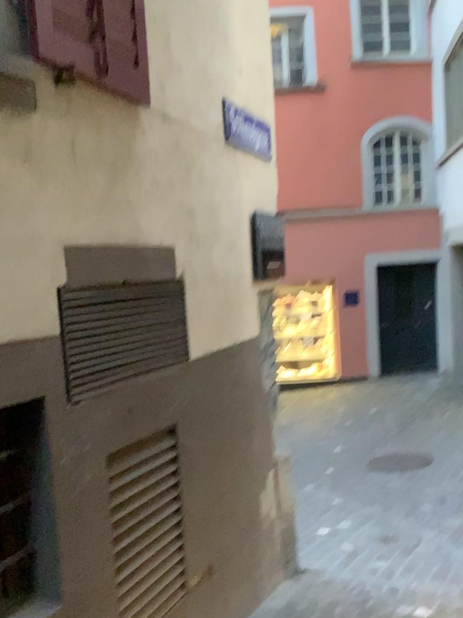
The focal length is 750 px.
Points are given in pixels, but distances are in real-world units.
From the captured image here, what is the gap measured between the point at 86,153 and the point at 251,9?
7.07 ft

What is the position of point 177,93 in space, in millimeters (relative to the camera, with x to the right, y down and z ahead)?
(-235, -926, 3258)

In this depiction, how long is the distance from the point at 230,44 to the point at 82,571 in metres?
2.78

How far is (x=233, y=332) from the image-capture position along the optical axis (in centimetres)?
381

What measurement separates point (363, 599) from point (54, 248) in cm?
274

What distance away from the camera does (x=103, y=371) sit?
2.62 meters

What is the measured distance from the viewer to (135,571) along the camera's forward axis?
2.74 m

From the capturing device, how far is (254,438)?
4.00 meters

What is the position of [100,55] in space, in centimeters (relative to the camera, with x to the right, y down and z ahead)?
(-45, -87, 259)

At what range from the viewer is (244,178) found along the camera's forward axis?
4.09 m

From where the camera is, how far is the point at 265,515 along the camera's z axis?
4.16 metres

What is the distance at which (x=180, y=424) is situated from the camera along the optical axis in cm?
313

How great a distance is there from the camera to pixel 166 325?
10.1 feet

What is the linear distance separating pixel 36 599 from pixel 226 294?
6.06 ft

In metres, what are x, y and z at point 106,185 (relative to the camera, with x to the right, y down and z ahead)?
(-0.44, -0.44, 2.67)

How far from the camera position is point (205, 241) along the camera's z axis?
11.5ft
